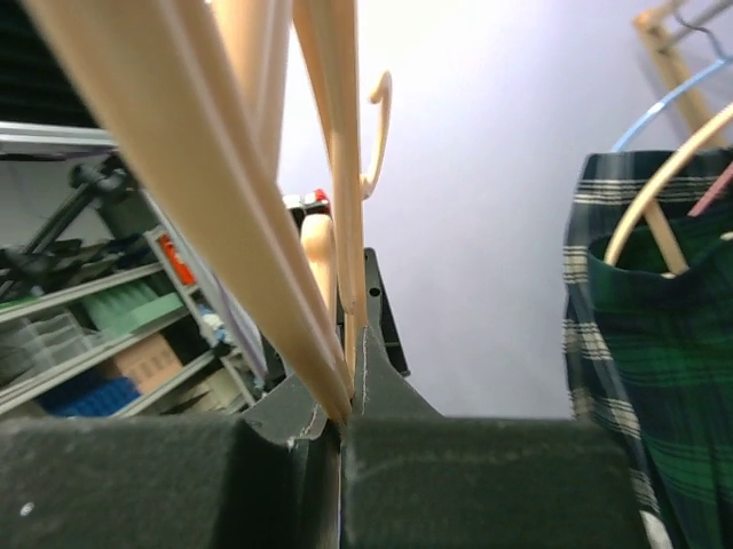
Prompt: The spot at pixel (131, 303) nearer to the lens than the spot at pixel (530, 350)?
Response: Nope

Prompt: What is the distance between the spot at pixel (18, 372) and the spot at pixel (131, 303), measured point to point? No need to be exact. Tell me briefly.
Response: It's about 63 cm.

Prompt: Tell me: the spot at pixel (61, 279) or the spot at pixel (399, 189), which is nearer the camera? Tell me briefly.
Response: The spot at pixel (399, 189), by the look of it.

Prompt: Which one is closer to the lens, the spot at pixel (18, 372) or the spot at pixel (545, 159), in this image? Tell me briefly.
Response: Closer: the spot at pixel (545, 159)

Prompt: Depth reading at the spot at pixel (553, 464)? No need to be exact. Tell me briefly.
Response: It's roughly 3 cm from the lens.

